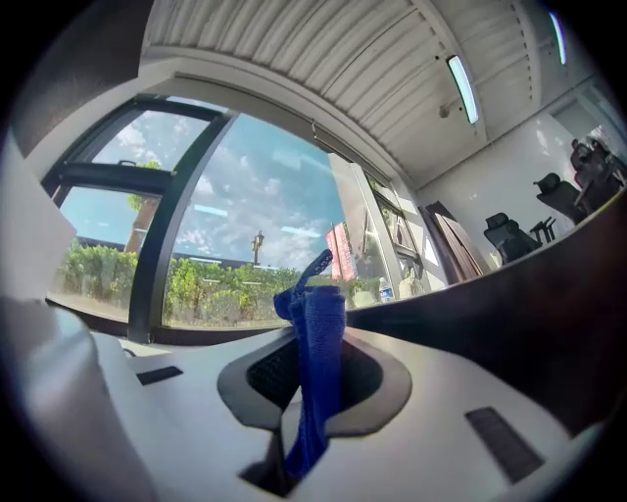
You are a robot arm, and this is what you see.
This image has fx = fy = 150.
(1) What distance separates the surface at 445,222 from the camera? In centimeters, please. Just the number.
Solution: 176.2
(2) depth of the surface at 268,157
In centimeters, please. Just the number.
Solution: 103.9
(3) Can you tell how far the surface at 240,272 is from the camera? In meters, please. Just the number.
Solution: 0.662
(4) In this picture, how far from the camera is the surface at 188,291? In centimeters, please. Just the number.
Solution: 48.1
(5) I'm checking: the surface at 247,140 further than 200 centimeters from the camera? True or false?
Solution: False
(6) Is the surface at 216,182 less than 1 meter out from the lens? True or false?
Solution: True
